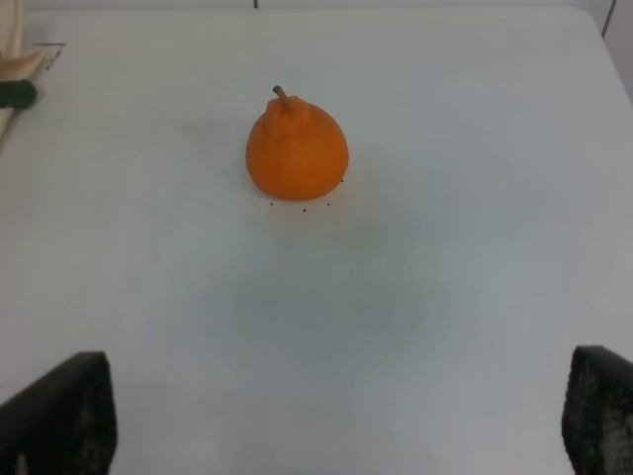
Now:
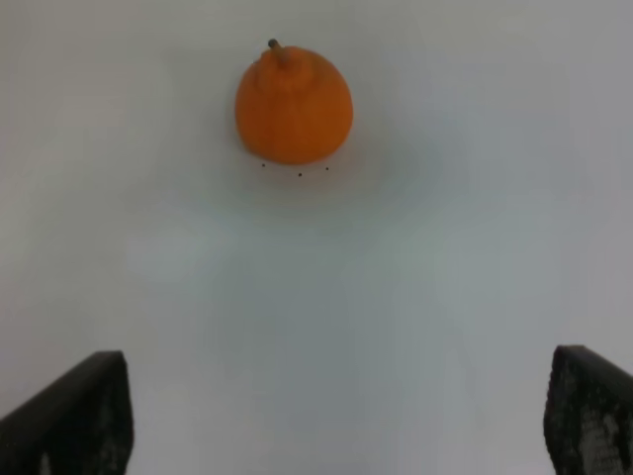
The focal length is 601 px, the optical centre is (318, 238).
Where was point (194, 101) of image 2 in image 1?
[209, 157]
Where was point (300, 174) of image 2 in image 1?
[304, 210]
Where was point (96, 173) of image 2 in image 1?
[123, 215]
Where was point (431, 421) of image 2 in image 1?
[437, 406]
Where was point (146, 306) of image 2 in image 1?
[167, 319]
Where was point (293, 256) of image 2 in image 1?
[300, 273]
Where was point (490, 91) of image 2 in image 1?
[469, 138]
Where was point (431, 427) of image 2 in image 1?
[438, 412]
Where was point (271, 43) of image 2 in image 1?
[276, 89]
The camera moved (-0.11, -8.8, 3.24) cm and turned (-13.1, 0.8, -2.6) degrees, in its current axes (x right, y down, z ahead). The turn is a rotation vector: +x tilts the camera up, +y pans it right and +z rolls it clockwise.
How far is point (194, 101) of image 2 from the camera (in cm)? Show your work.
Same point in image 1: (209, 157)
Lens distortion: small
Corrected for the turn = (209, 157) rotated by (13.1, -0.8, 2.6) degrees = (201, 4)
Disparity in y = 4 − 101 = -97 px
Pixels from centre = 4 − 238 = -234 px
Depth = (focal length × move down − pixels from centre × move ahead) / disparity = (601 × (-8.8) − (-234) × 3.24) / (-97) = (-5288.8 − (-758.16)) / (-97) = -4530.64 / (-97) = 46.7 cm
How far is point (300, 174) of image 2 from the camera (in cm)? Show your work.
Same point in image 1: (304, 210)
Lens distortion: small
Corrected for the turn = (304, 210) rotated by (13.1, -0.8, 2.6) degrees = (299, 67)
Disparity in y = 67 − 174 = -107 px
Pixels from centre = 67 − 238 = -171 px
Depth = (focal length × move down − pixels from centre × move ahead) / disparity = (601 × (-8.8) − (-171) × 3.24) / (-107) = (-5288.8 − (-554.04)) / (-107) = -4734.76 / (-107) = 44.3 cm
